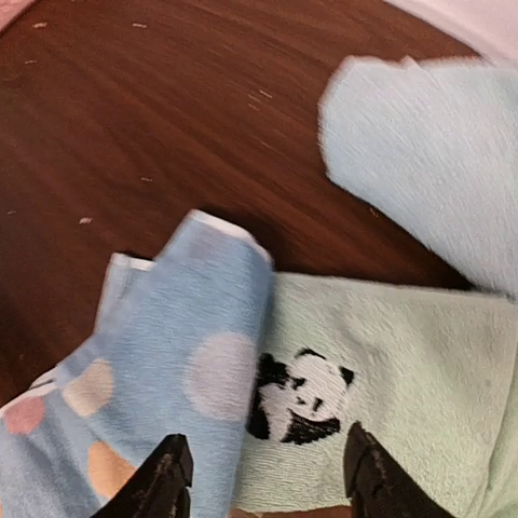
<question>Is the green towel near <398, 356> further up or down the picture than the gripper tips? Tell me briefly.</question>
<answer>In the picture, the green towel near <398, 356> appears further up.</answer>
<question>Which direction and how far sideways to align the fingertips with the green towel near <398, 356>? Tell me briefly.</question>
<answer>That's 6.9 cm to the right.</answer>
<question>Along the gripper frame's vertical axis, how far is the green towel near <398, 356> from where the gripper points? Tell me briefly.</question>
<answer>It's 3.2 cm down.</answer>
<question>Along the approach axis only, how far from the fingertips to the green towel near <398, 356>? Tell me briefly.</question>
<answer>7.9 cm more.</answer>
